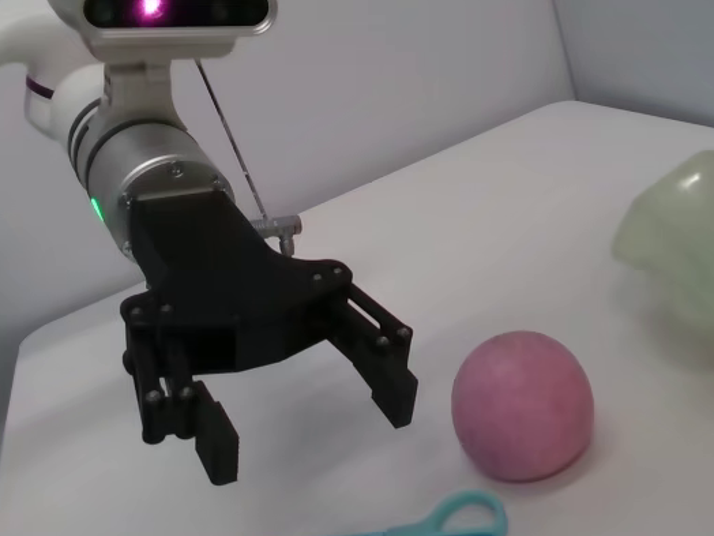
What distance is the surface at 240,418 from the camera at?
(A) 926mm
(B) 1667mm
(C) 514mm
(D) 285mm
C
What depth would a depth sensor at the camera report for the surface at 45,456?
(A) 862mm
(B) 557mm
B
What distance separates the surface at 500,435 from the camera?
(A) 356mm
(B) 729mm
(C) 3061mm
(D) 1494mm
A
How far off is the surface at 583,51 from whoever took this picture?
(A) 1335mm
(B) 2139mm
(C) 520mm
(D) 834mm
D
